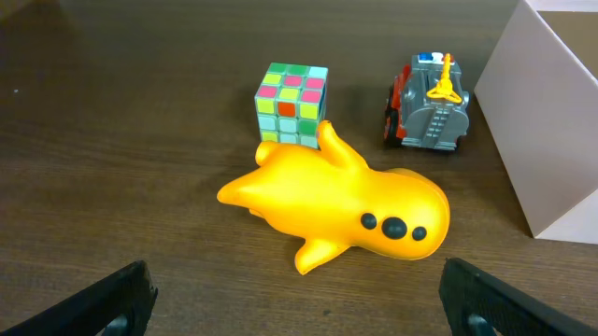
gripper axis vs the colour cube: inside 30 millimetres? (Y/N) Y.
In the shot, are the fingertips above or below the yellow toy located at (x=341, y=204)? Below.
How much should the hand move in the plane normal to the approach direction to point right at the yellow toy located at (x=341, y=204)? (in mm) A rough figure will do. right: 26, then down: 30
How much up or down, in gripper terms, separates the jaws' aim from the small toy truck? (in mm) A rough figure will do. up: 19
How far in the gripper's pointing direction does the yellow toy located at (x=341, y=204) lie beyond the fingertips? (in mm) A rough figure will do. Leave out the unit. 87
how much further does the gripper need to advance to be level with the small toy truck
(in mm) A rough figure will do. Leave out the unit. 158
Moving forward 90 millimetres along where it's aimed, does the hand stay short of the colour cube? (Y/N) Y.
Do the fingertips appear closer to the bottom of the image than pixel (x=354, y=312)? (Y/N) N.
